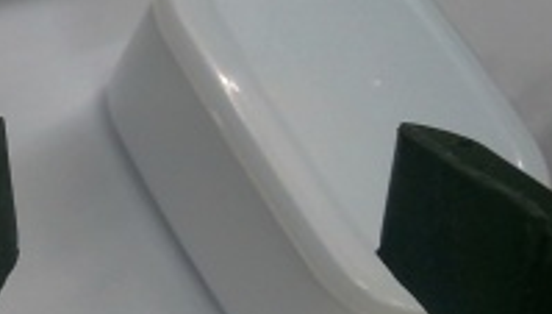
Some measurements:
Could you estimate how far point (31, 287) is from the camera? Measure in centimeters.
Its depth is about 16.3 cm.

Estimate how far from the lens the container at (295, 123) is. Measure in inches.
The container at (295, 123) sits about 6.4 in away.

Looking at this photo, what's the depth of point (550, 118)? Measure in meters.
Looks like 0.386 m.

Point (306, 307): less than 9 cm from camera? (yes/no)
no

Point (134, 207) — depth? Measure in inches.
That's 7.7 in.

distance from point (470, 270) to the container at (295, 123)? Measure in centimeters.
I get 7.9 cm.

